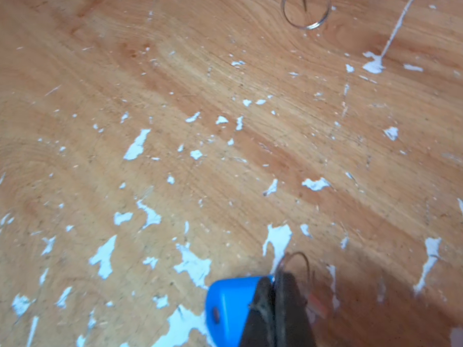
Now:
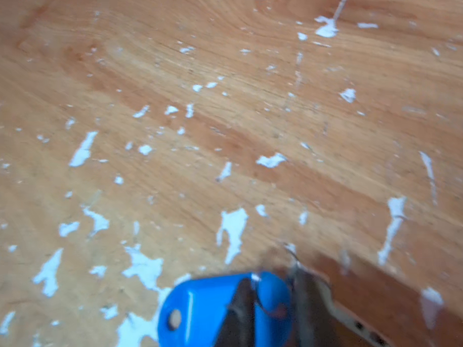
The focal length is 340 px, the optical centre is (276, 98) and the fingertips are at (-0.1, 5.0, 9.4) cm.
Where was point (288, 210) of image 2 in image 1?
[330, 234]
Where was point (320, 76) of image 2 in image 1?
[365, 110]
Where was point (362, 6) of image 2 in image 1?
[409, 48]
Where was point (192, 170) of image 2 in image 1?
[240, 181]
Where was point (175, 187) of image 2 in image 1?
[224, 195]
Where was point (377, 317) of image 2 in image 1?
[409, 346]
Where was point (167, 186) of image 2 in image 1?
[216, 193]
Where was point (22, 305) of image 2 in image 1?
[78, 283]
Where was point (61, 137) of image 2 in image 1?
[115, 129]
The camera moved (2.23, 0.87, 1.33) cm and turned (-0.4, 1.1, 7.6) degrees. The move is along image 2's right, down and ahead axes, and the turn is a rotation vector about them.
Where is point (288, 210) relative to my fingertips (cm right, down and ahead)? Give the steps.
In image 1: (330, 234)
Lens distortion: small
With the camera's turn undone = (330, 234) rotated by (0.4, -1.1, -7.6) degrees = (340, 223)
Shift in x = 340 - 288 = 52 px
Pixels from centre = 340 - 276 = 64 px
Depth = (focal length * move right - pixels from centre * move ahead) / shift = (340 * 2.23 - 64 * 1.33) / 52 = (758.2 - 85.12) / 52 = 673.08 / 52 = 12.9 cm
Right of the camera: about 0.5 cm
Down from the camera: about 4.0 cm
From the fingertips = (right, down, depth) - fingertips = (0.5, 4.0, 12.9) - (-0.1, 5.0, 9.4) = (0.6, -1.0, 3.5) cm
Is that point where the fingertips would close? no
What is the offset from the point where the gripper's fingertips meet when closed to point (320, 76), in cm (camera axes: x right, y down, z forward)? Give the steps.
In image 1: (365, 110)
Lens distortion: small
With the camera's turn undone = (365, 110) rotated by (0.4, -1.1, -7.6) degrees = (359, 96)
Shift in x = 359 - 320 = 39 px
Pixels from centre = 359 - 276 = 83 px
Depth = (focal length * move right - pixels from centre * move ahead) / shift = (340 * 2.23 - 83 * 1.33) / 39 = (758.2 - 110.39) / 39 = 647.81 / 39 = 16.6 cm
Right of the camera = (x - centre x) * depth / focal length = (320 - 276) * 16.6 / 340 = 2.1 cm
Down from the camera = (y - centre y) * depth / focal length = (76 - 98) * 16.6 / 340 = -1.1 cm
From the fingertips = (right, down, depth) - fingertips = (2.1, -1.1, 16.6) - (-0.1, 5.0, 9.4) = (2.2, -6.1, 7.2) cm
Is that point where the fingertips would close? no
